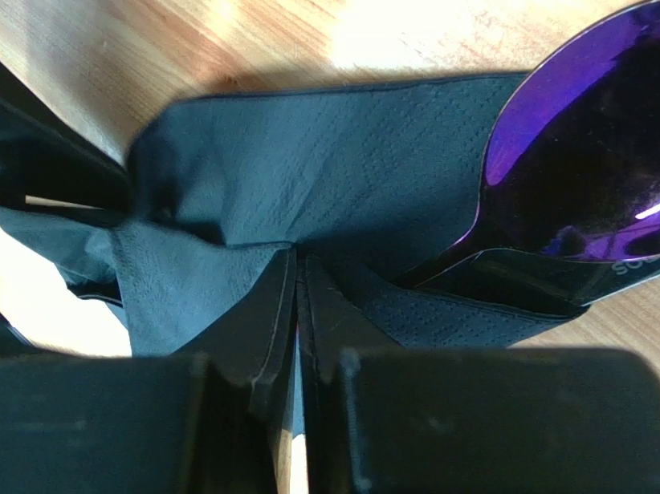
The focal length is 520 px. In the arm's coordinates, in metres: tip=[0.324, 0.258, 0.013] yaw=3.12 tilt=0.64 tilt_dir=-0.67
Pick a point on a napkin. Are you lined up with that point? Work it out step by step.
Napkin: pixel (324, 176)
Spot straight below the gripper: (298, 263)
Error right in the image ≈ 0.009 m
Error up in the image ≈ 0.031 m
Image right, in the arm's axes = (cos(yaw), sin(yaw)) = (cos(3.12), sin(3.12)) = (-1.000, 0.022)
Image up, in the arm's axes = (-sin(yaw), cos(yaw)) = (-0.022, -1.000)
Move = error right × image right + error up × image up = 0.009 × (-1.000, 0.022) + 0.031 × (-0.022, -1.000) = (-0.010, -0.031) m
Target = tip + move = (0.324, 0.258) + (-0.010, -0.031) = (0.314, 0.227) m
Distance to move = √((-0.010)² + (-0.031)²) = 0.033 m
Lined up (within 0.02 m)? 0.033 ≥ 0.02, so no
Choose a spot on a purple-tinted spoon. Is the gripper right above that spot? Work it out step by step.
Purple-tinted spoon: pixel (638, 145)
Spot straight below the gripper: (298, 263)
Error right in the image ≈ 0.072 m
Error up in the image ≈ 0.055 m
Image right, in the arm's axes = (cos(yaw), sin(yaw)) = (cos(3.12), sin(3.12)) = (-1.000, 0.022)
Image up, in the arm's axes = (-sin(yaw), cos(yaw)) = (-0.022, -1.000)
Move = error right × image right + error up × image up = 0.072 × (-1.000, 0.022) + 0.055 × (-0.022, -1.000) = (-0.073, -0.053) m
Target = tip + move = (0.324, 0.258) + (-0.073, -0.053) = (0.251, 0.205) m
Distance to move = √((-0.073)² + (-0.053)²) = 0.090 m
Lined up (within 0.02 m)? 0.090 ≥ 0.02, so no
